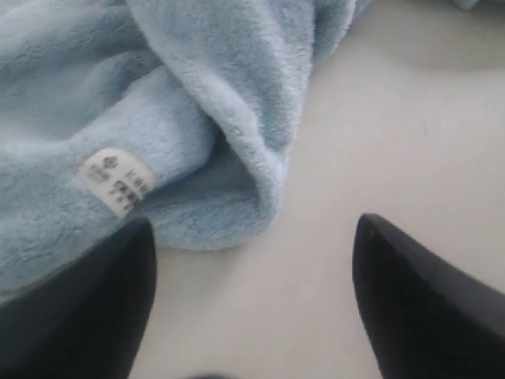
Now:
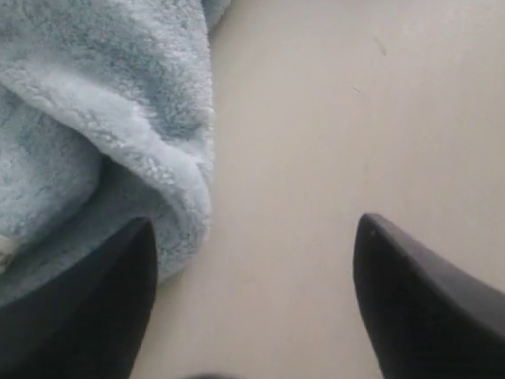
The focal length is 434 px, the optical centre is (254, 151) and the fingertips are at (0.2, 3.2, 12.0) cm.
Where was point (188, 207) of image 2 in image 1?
[272, 198]
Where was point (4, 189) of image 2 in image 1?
[160, 144]
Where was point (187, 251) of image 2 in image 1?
[259, 229]
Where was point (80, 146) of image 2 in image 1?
[207, 131]
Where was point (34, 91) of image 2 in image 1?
[196, 84]
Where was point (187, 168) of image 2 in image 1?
[277, 171]
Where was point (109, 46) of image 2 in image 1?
[247, 68]
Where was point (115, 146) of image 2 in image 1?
[240, 139]
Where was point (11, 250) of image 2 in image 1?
[151, 188]
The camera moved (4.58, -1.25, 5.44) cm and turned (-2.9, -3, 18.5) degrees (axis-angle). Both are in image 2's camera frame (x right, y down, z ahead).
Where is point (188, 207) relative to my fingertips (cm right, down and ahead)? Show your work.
Same point in image 1: (272, 198)
Lens distortion: small
With the camera's turn undone = (272, 198) rotated by (2.9, 3, -18.5) degrees = (305, 165)
Disparity in x = 305 - 188 = 117 px
Pixels from centre = 305 - 254 = 51 px
Depth = (focal length * move right - pixels from centre * move ahead) / disparity = (434 * 4.58 - 51 * 5.44) / 117 = (1987.72 - 277.44) / 117 = 1710.28 / 117 = 14.6 cm
Right of the camera = (x - centre x) * depth / focal length = (188 - 254) * 14.6 / 434 = -2.2 cm
Down from the camera = (y - centre y) * depth / focal length = (207 - 151) * 14.6 / 434 = 1.9 cm
Offset = (right, down, depth) - fingertips = (-2.2, 1.9, 14.6) - (0.2, 3.2, 12.0) = (-2.4, -1.3, 2.6) cm
Would the fingertips close on that exact spot? no
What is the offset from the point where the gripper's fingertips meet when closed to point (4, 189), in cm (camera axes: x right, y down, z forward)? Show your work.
Same point in image 1: (160, 144)
Lens distortion: small
With the camera's turn undone = (160, 144) rotated by (2.9, 3, -18.5) degrees = (182, 149)
Disparity in x = 182 - 4 = 178 px
Pixels from centre = 182 - 254 = -72 px
Depth = (focal length * move right - pixels from centre * move ahead) / disparity = (434 * 4.58 - (-72) * 5.44) / 178 = (1987.72 - (-391.68)) / 178 = 2379.4 / 178 = 13.4 cm
Right of the camera = (x - centre x) * depth / focal length = (4 - 254) * 13.4 / 434 = -7.7 cm
Down from the camera = (y - centre y) * depth / focal length = (189 - 151) * 13.4 / 434 = 1.2 cm
Offset = (right, down, depth) - fingertips = (-7.7, 1.2, 13.4) - (0.2, 3.2, 12.0) = (-7.9, -2.0, 1.4) cm
Would the fingertips close on that exact spot? no
